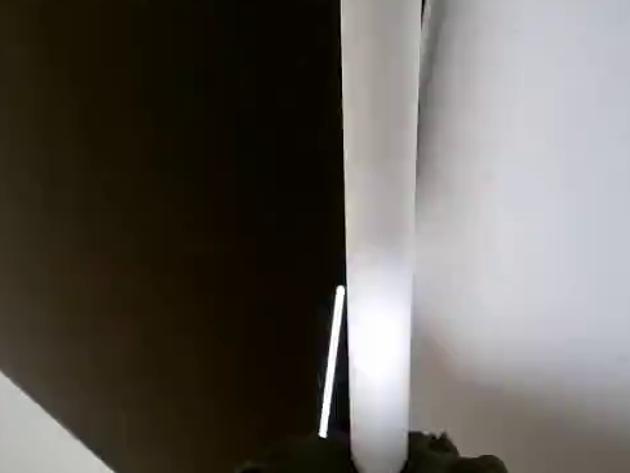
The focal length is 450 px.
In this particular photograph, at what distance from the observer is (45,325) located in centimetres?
20.7

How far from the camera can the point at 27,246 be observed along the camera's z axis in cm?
19.5

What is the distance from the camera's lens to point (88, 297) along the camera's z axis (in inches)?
6.78

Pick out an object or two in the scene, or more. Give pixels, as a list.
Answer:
- apple pencil (378, 180)
- ipad (145, 180)

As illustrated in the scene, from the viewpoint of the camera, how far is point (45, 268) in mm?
189

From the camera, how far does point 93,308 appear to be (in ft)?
0.566
